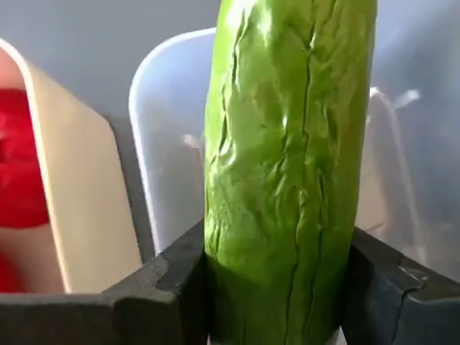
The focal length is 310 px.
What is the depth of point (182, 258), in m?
0.073
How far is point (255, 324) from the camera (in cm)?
7.1
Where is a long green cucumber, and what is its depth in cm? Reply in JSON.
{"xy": [287, 144], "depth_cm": 6.4}
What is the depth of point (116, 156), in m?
0.186
